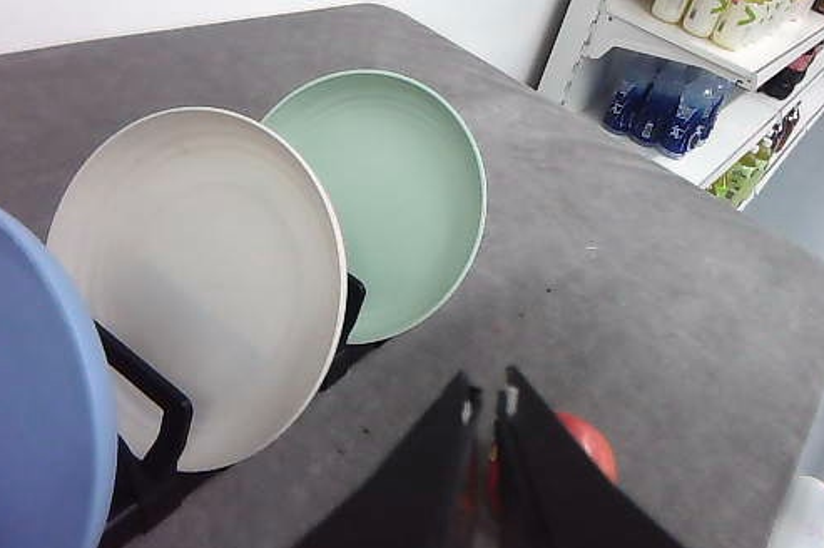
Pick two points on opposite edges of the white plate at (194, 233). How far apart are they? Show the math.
Physical span ≈ 20.0 cm
Edge pixels: (130, 124), (300, 410)
Span in the image = √((300 - 130)² + (410 - 124)²) = 333 px
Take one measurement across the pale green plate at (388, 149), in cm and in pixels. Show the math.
Physical span ≈ 19.7 cm
Edge pixels: (345, 72), (438, 306)
Span in the image = √((438 - 345)² + (306 - 72)²) = 252 px
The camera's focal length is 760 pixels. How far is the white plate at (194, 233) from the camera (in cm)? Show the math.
Distance from the camera = focal length × physical span / span in the image = 760 × 20.0 / 333 = 45.6 cm
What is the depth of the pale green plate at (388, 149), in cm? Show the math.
Distance from the camera = focal length × physical span / span in the image = 760 × 19.7 / 252 = 59.4 cm
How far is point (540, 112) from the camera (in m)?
1.05
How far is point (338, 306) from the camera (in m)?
0.41
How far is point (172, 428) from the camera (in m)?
0.41
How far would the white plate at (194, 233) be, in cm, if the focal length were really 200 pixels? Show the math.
Distance from the camera = focal length × physical span / span in the image = 200 × 20.0 / 333 = 12.0 cm
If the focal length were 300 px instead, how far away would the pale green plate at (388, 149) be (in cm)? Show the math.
Distance from the camera = focal length × physical span / span in the image = 300 × 19.7 / 252 = 23.5 cm
